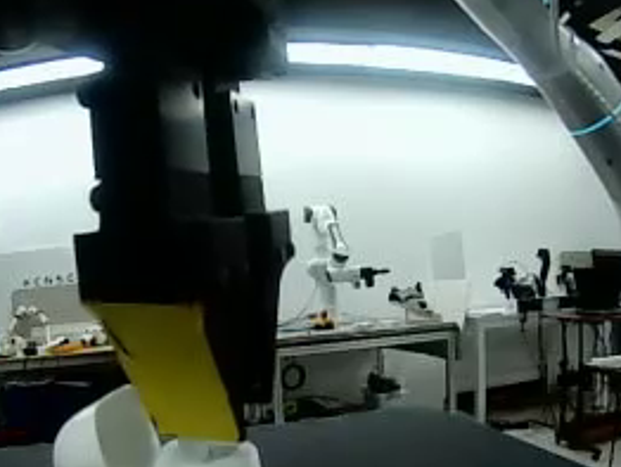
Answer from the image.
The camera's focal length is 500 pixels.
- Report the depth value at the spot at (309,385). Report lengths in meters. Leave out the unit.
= 3.05
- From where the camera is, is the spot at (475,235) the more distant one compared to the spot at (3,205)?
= yes
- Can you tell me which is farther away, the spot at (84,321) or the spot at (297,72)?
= spot at (297,72)
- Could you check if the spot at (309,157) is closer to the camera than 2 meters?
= no
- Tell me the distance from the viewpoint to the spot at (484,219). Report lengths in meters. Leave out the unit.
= 3.53
